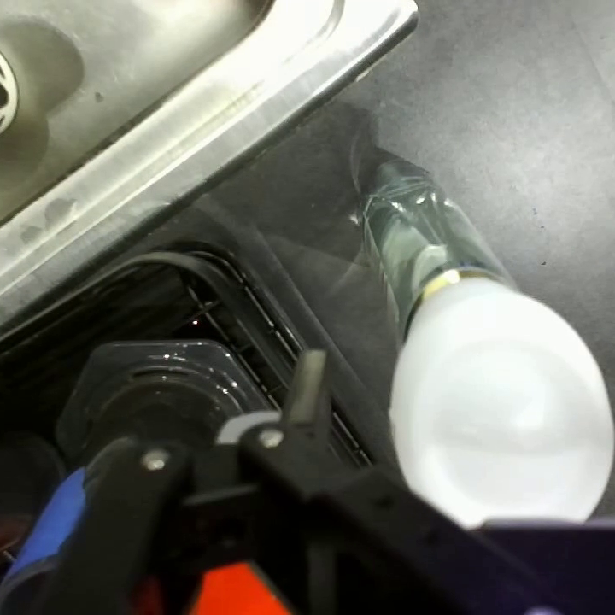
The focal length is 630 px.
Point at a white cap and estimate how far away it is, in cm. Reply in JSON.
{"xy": [502, 425], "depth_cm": 13.8}
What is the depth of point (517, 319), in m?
0.14
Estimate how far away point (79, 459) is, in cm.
29.2
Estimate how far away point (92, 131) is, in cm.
42.3
